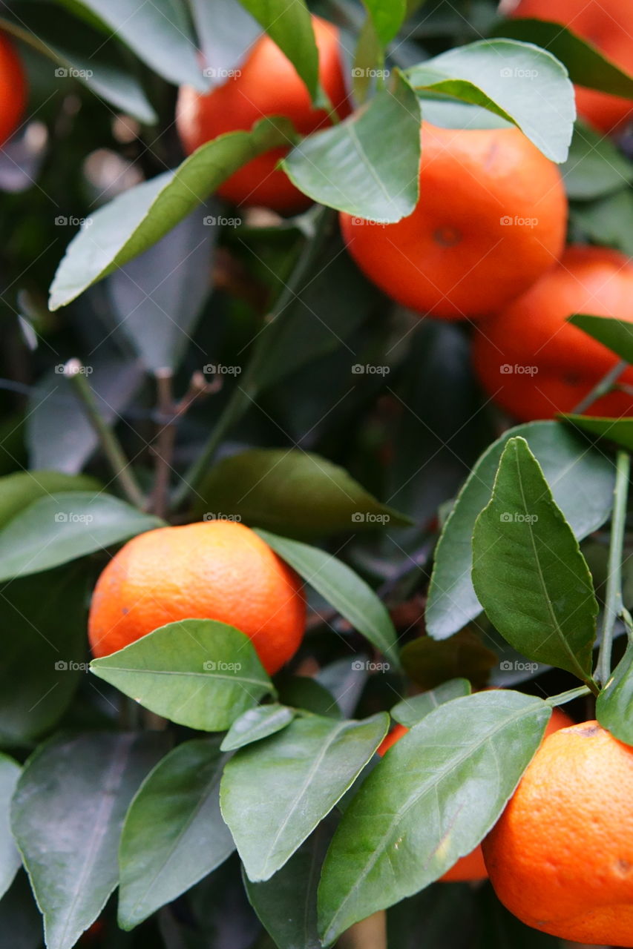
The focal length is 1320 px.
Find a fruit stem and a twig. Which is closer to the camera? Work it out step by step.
Fruit stem: at (257, 355), depth: about 36.2 cm
Twig: at (614, 566), depth: about 29.5 cm
Comparison: 29.5 < 36.2
Answer: twig
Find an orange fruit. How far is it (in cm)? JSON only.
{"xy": [467, 225], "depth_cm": 33.3}
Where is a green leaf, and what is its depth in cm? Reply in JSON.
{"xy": [410, 807], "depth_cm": 26.1}
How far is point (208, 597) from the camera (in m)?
0.303
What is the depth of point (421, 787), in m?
0.263
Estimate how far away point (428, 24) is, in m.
0.404
